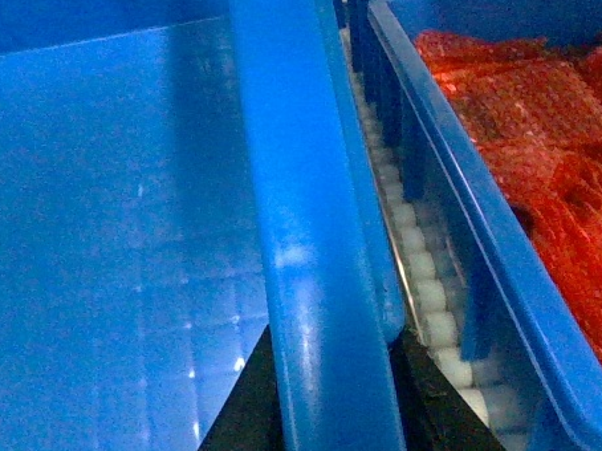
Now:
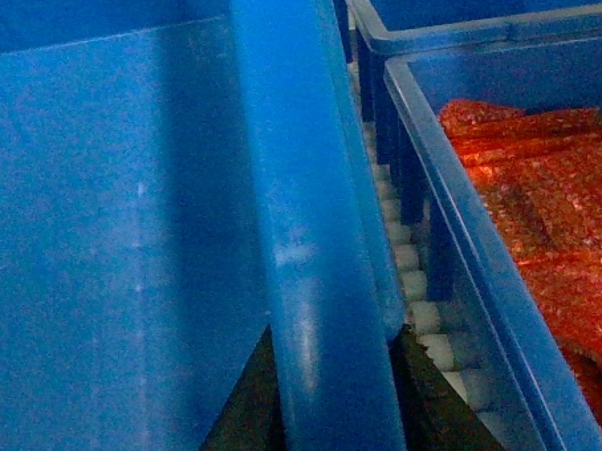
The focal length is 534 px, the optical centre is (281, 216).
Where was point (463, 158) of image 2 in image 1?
[433, 77]
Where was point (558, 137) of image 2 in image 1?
[511, 60]
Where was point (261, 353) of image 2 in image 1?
on the gripper
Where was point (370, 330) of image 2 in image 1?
on the gripper
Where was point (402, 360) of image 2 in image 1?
on the gripper
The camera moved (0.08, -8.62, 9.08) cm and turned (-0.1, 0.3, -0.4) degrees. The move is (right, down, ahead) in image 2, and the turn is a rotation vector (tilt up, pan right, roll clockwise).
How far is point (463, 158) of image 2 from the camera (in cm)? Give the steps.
Same point in image 1: (433, 77)
Lens distortion: small
With the camera's turn undone = (433, 77) rotated by (0.1, -0.3, 0.4) degrees = (431, 77)
Shift in y = 77 - 158 = -81 px
Pixels from centre = 77 - 216 = -139 px
Depth = (focal length * move down - pixels from centre * move ahead) / shift = (534 * (-8.62) - (-139) * 9.08) / (-81) = (-4603.08 - (-1262.12)) / (-81) = -3340.96 / (-81) = 41.2 cm
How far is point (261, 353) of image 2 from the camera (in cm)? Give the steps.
Same point in image 1: it moves with the camera, so can't triangulate
Depth by eye ≈ 8.1 cm
